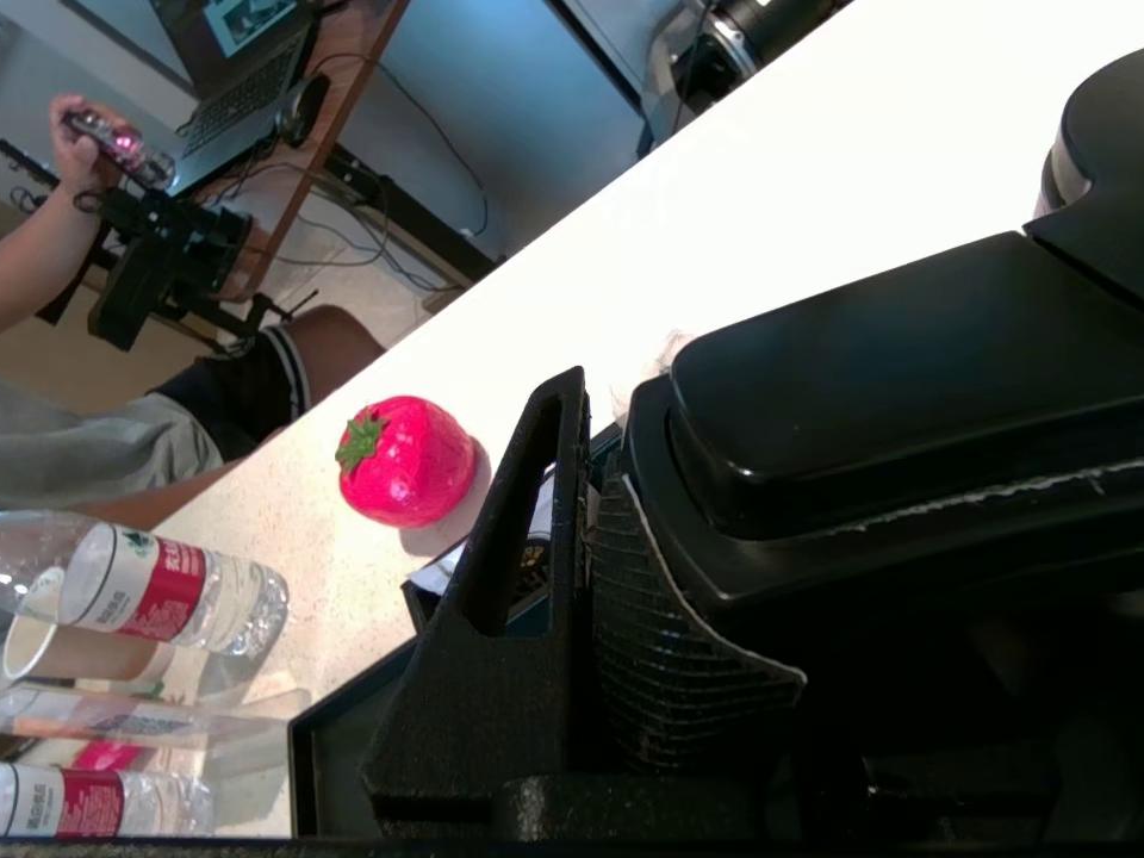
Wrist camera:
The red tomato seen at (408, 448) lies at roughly 42.7 centimeters from the camera.
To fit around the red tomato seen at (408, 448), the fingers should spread 8.0 centimeters.
